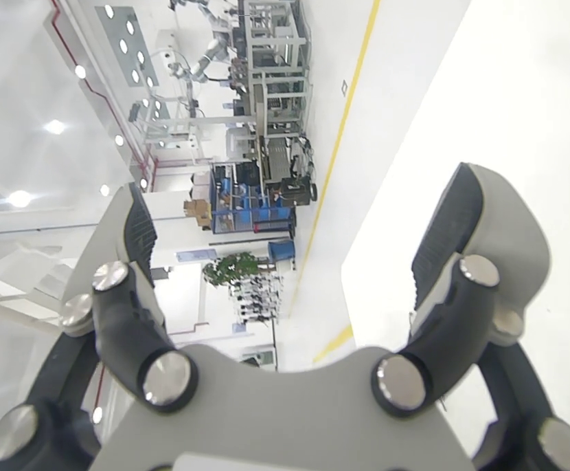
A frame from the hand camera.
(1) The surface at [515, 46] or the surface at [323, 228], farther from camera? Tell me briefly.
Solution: I'd go with the surface at [323, 228].
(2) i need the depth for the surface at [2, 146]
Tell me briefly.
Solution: About 4.36 meters from the camera.
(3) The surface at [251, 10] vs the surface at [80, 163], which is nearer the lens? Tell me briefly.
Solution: Pretty sure it's the surface at [251, 10].
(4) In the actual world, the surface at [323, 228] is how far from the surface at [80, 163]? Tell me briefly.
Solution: Somewhere around 5.17 meters.
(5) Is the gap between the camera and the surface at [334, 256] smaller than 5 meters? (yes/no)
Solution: Yes
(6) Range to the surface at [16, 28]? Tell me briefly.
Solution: Maybe 3.69 meters.
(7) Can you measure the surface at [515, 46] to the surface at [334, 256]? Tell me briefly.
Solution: 3.37 meters
